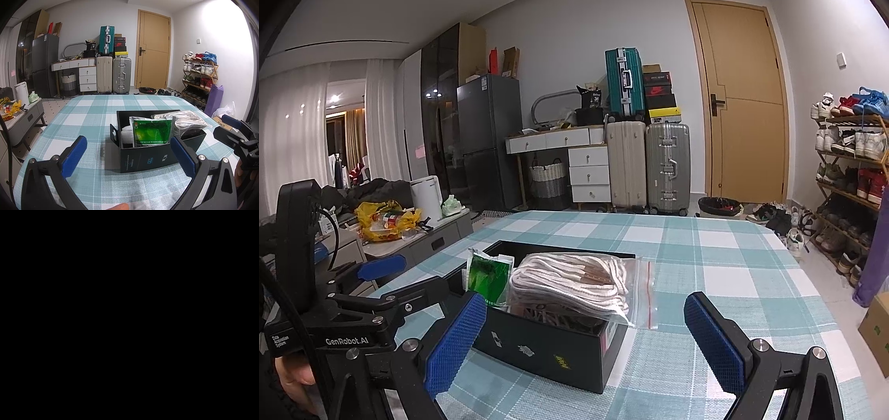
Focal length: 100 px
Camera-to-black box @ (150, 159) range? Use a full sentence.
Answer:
Looking through the camera, the black box @ (150, 159) is about 149 mm away.
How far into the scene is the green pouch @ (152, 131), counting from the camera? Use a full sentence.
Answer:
The camera is separated from the green pouch @ (152, 131) by 157 mm.
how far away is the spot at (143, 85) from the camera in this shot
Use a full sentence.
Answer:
In this image, the depth of the spot at (143, 85) is roughly 2474 mm.
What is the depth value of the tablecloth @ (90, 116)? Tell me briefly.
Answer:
The camera is separated from the tablecloth @ (90, 116) by 340 mm.
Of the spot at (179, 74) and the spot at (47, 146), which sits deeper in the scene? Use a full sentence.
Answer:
Seen from the camera, of the spot at (179, 74) and the spot at (47, 146) the further one is the spot at (179, 74).
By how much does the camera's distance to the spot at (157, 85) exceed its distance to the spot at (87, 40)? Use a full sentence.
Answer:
The depth gap between the spot at (87, 40) and the farther spot at (157, 85) is 923 mm.
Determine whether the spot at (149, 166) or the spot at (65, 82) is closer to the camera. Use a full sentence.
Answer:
Comparing how far the spot at (149, 166) and the spot at (65, 82) are from the camera, the nearer is the spot at (149, 166).
